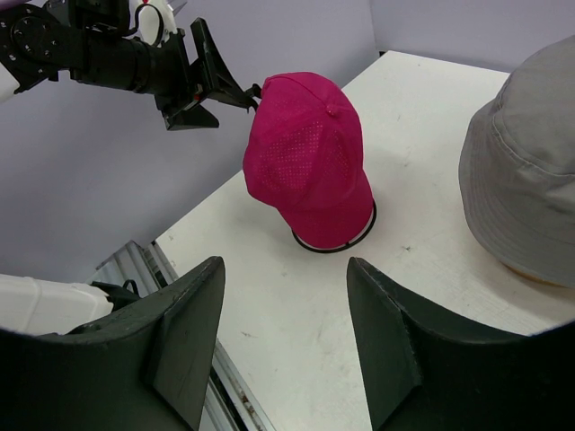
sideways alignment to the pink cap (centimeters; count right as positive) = 2.4
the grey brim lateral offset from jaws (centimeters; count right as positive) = 25.1
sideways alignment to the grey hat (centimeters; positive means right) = 20.1
